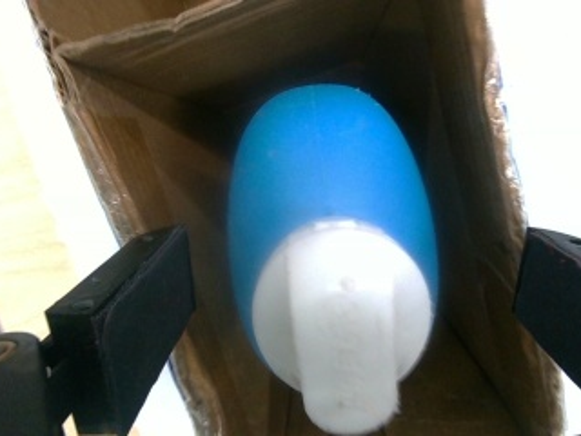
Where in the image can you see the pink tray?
This photo doesn't show any pink tray.
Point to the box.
(474, 164)
